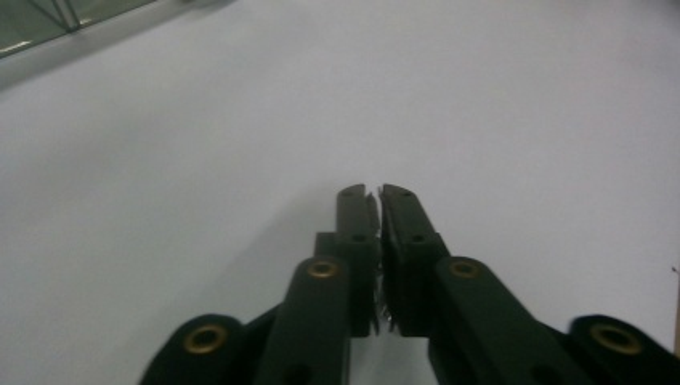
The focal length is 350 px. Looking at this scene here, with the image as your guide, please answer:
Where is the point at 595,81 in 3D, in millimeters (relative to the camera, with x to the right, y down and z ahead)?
(149, -65, 201)

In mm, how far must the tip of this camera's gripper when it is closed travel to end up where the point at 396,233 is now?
36

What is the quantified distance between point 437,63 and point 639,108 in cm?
12.3

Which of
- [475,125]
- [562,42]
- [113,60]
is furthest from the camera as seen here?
[562,42]

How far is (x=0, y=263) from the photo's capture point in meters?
0.091

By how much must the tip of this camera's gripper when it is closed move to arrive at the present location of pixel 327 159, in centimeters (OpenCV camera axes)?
(-1.4, -2.0, 1.7)

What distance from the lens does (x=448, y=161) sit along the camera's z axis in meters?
0.143

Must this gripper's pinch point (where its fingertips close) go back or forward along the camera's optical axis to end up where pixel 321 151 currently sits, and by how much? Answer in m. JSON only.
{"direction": "forward", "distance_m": 0.018}

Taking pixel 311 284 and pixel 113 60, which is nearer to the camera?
pixel 311 284

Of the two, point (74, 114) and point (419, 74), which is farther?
point (419, 74)

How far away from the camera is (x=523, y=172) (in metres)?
0.149

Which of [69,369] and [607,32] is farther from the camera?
[607,32]

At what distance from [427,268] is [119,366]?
0.257ft

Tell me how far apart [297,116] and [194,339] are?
9.8cm

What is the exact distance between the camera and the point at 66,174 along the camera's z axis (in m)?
0.106

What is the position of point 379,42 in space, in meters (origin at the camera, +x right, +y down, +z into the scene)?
(0.019, -0.075, 0.174)

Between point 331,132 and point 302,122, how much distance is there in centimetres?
1.2

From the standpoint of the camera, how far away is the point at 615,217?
0.485ft

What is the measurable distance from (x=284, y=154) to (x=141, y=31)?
0.271ft

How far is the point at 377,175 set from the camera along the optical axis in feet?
0.432

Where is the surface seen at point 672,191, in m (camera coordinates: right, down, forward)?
(0.158, -0.001, 0.165)

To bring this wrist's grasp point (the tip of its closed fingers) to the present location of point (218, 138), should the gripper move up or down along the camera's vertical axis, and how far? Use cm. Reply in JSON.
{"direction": "up", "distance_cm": 2.7}

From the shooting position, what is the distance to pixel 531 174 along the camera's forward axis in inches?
5.91

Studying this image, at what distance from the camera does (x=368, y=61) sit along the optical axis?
0.538 feet

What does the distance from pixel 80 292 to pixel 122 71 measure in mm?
83

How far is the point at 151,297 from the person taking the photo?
0.309ft

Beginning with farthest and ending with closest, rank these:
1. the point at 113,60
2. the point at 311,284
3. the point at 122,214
the point at 113,60
the point at 122,214
the point at 311,284
